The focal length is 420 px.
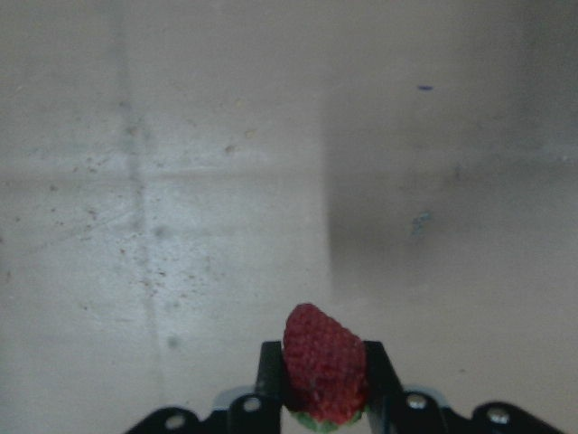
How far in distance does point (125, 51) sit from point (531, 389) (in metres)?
0.255

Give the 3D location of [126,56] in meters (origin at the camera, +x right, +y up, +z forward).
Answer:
(-0.072, 0.071, 0.184)

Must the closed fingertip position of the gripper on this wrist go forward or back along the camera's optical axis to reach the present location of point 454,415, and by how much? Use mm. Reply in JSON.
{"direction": "back", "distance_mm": 45}

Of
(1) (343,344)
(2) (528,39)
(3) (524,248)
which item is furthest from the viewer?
(3) (524,248)

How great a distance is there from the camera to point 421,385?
215 mm

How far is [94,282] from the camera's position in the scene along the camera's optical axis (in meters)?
0.208

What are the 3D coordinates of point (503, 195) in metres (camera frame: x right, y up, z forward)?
(0.097, 0.010, 0.191)

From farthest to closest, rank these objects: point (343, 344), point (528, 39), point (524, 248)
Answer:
point (524, 248), point (528, 39), point (343, 344)

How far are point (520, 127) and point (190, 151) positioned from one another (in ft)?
0.485

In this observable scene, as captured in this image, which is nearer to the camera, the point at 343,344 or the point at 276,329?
the point at 343,344

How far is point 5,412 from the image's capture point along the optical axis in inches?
8.95

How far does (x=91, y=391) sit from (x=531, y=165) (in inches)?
9.66

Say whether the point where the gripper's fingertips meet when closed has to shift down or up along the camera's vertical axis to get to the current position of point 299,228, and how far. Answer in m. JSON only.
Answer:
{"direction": "up", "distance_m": 0.053}

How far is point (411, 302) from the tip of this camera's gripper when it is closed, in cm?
6.7

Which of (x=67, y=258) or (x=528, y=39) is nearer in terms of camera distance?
(x=528, y=39)

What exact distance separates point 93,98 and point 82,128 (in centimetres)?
1.5

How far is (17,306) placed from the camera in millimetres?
213

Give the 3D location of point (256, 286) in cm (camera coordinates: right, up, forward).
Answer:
(-1.7, -3.3, 20.6)

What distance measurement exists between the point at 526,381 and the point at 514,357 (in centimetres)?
1.5

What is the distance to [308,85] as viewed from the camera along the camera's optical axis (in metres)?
0.184

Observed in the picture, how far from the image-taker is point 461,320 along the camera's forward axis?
0.676 feet

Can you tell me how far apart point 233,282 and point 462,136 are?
0.414ft

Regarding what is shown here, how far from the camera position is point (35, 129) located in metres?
0.193

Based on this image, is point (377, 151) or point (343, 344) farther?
point (377, 151)

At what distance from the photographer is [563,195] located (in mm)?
190

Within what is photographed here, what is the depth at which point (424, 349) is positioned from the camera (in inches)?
8.28

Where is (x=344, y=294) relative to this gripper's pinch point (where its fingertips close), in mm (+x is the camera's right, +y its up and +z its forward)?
(14, 21, 45)
